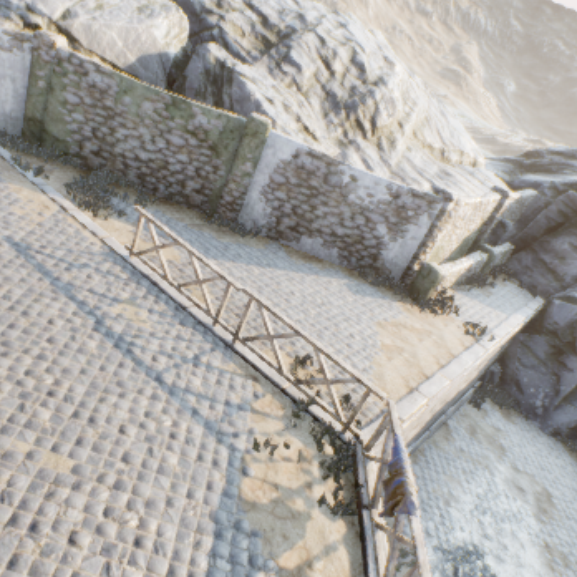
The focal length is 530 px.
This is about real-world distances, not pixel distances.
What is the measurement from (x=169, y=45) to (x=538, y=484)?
742 inches

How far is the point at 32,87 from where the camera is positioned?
1520 centimetres

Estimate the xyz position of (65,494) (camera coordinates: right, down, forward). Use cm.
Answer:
(-289, 267, 638)

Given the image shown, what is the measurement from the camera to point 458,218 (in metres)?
18.5

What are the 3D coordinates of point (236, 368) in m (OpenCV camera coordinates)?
(-1.07, 1.61, 10.29)

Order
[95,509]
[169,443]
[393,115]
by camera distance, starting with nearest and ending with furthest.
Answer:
1. [95,509]
2. [169,443]
3. [393,115]

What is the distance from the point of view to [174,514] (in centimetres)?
681

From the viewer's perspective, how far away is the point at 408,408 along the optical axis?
11273 millimetres

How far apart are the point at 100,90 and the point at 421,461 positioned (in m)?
14.2

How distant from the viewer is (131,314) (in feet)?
34.4

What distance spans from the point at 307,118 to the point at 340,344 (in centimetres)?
1074

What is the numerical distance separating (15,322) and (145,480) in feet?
12.8

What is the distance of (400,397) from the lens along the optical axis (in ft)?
38.7

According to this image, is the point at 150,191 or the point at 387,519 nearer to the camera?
the point at 387,519

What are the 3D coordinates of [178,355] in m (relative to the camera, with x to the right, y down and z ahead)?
(-2.14, 1.30, 9.90)

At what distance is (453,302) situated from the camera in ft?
60.5

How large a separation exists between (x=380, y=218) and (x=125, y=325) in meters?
9.33

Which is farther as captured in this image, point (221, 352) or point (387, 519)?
point (387, 519)

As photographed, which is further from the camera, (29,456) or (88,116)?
(88,116)

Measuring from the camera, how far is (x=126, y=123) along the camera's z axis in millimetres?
15630

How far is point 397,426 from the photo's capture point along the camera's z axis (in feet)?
28.2

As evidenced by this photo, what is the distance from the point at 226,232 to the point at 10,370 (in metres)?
9.09

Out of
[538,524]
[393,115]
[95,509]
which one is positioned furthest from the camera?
[393,115]
